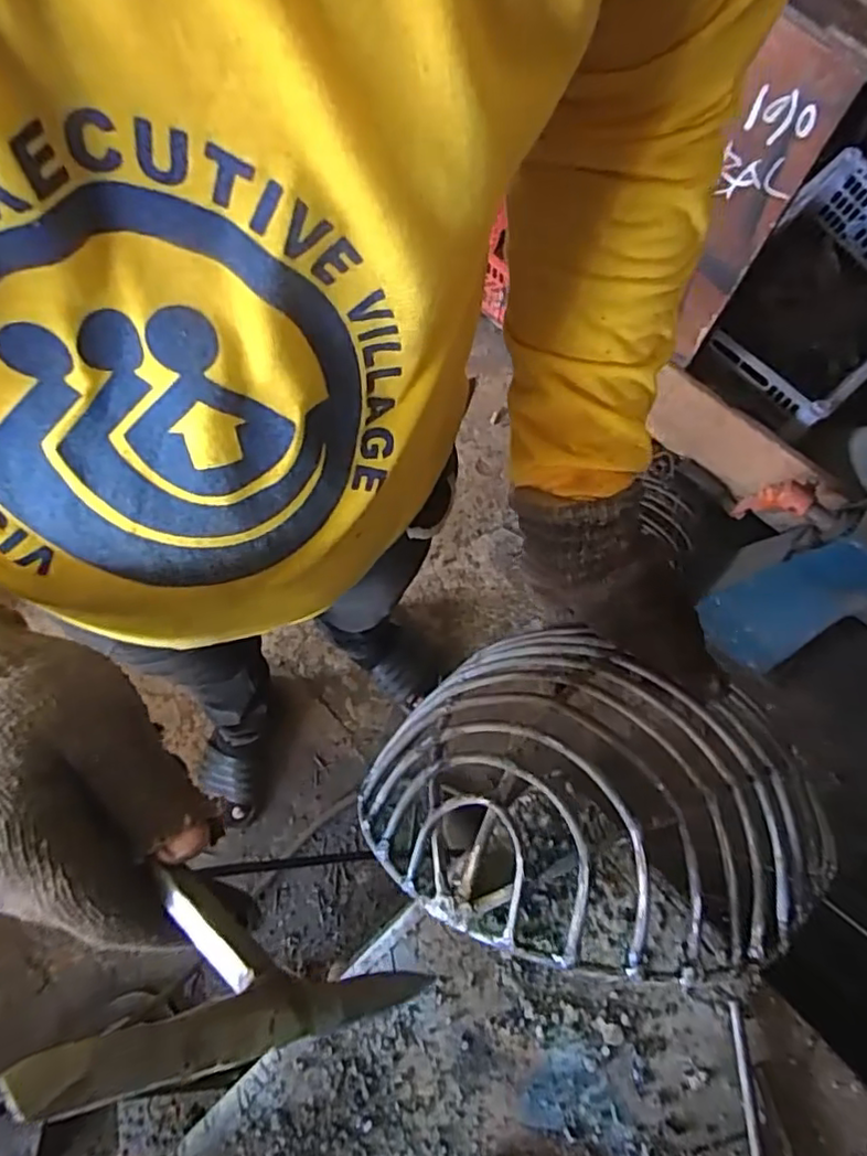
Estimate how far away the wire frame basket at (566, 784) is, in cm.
33.0
